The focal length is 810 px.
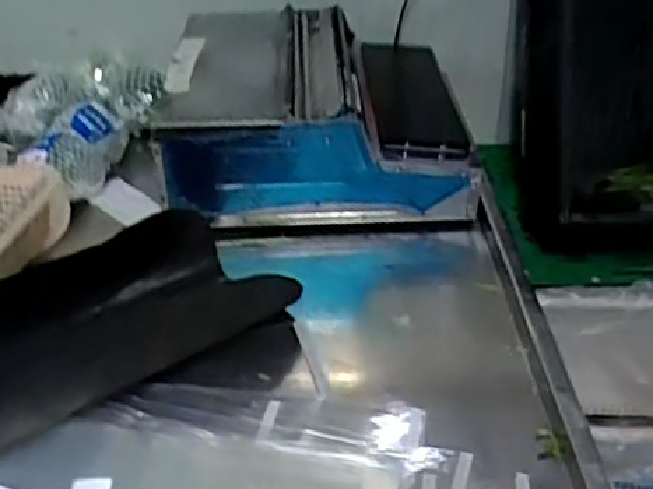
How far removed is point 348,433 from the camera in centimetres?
79.2

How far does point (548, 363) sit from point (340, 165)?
0.358 metres

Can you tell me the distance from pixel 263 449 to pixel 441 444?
170 mm

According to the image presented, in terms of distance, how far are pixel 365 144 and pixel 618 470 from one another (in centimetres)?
82.3

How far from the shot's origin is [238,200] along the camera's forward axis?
1.044m

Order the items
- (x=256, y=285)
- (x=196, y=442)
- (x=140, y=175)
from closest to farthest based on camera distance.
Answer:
(x=196, y=442) < (x=256, y=285) < (x=140, y=175)

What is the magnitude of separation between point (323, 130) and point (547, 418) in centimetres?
42.2

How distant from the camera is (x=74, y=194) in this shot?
3.633 feet

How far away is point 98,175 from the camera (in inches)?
44.93

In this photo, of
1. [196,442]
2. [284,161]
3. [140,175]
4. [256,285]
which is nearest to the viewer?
[196,442]

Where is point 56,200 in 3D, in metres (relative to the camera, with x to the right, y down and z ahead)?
(-0.346, -0.057, 1.028)

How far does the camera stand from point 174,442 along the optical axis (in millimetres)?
764

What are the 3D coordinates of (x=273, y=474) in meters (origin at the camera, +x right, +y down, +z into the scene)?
(-0.048, 0.209, 0.734)

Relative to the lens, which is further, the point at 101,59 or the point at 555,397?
the point at 101,59

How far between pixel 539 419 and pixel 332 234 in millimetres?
392

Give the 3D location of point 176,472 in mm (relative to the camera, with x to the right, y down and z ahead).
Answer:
(-136, 207, 728)

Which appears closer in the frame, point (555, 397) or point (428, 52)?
point (555, 397)

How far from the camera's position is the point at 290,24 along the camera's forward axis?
46.85 inches

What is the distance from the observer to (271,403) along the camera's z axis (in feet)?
2.692

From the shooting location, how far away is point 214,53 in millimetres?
1135

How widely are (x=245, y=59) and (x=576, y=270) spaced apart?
2.109ft

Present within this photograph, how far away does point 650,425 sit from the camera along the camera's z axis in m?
1.460

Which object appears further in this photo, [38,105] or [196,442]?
[38,105]
